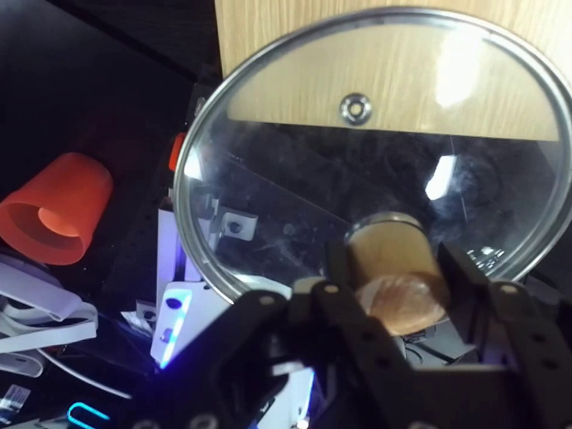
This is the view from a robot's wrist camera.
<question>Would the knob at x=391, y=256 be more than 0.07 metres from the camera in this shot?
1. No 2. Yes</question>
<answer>2</answer>
